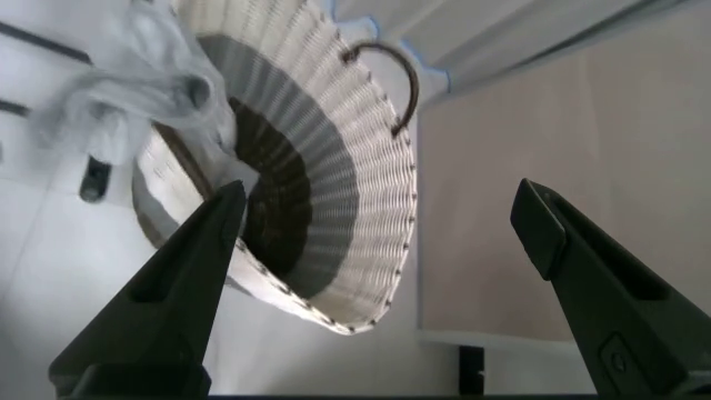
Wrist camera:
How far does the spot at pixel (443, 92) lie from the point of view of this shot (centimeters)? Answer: Looks like 142.1 centimeters.
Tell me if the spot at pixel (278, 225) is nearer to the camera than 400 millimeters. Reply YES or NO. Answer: NO
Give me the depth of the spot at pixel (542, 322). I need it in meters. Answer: About 0.857 meters.
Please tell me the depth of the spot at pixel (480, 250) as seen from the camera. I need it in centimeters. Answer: About 102.3 centimeters from the camera.
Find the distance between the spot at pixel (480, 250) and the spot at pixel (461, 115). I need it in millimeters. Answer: Just about 459 millimeters.
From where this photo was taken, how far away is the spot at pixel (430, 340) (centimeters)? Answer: Estimated at 106.2 centimeters.
